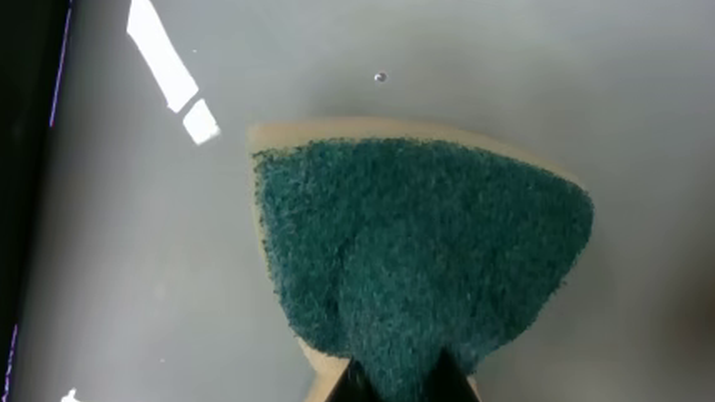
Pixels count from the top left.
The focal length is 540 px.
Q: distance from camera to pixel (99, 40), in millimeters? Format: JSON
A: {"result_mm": 117}
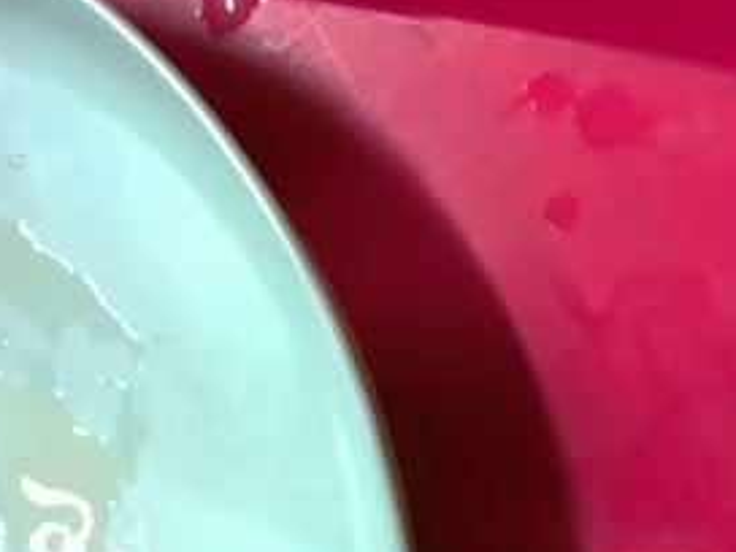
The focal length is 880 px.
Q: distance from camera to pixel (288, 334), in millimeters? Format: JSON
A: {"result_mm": 110}
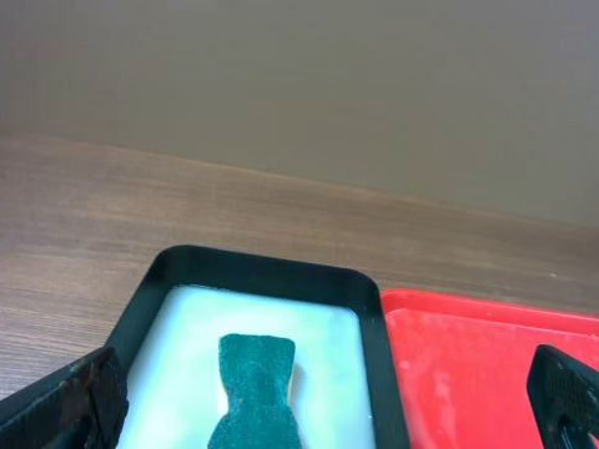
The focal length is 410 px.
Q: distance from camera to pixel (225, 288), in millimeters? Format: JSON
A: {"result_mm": 368}
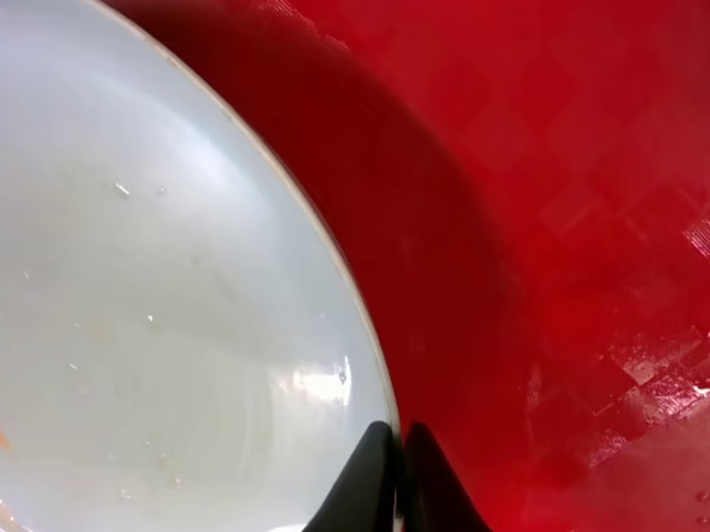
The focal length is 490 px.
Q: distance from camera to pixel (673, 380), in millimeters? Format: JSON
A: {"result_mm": 111}
